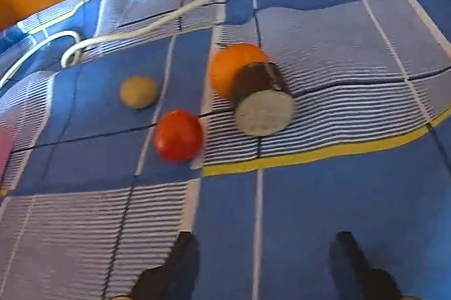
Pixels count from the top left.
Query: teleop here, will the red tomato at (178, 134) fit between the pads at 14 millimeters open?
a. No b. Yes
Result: a
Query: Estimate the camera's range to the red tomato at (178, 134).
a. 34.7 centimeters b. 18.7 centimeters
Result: b
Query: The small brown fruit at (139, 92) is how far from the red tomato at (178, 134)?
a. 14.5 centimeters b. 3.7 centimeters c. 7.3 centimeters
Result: c
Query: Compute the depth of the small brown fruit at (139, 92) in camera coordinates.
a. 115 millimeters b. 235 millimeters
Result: b
